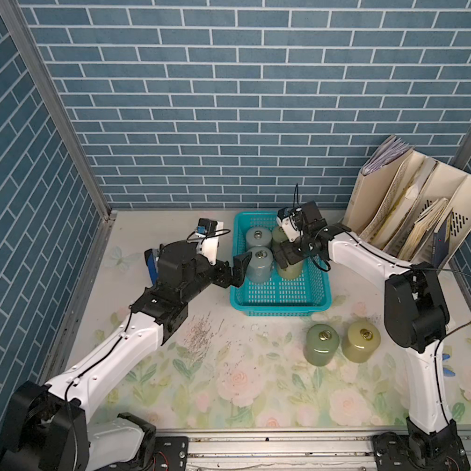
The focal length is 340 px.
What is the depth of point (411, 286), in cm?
61.9
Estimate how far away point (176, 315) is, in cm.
60.5
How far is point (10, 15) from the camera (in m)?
0.770
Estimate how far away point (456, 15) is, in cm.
80.2
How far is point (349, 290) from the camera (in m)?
1.023
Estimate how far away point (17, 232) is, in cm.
81.0
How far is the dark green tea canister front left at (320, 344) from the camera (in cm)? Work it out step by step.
Physical size ≈ 8.3 cm
Opposite edges: (305, 336), (335, 352)
Apparent size = √((335 − 305)² + (352 − 336)²) = 34 px
Distance = focal length × physical size / apparent size = 340 × 8.3 / 34 = 83.0 cm
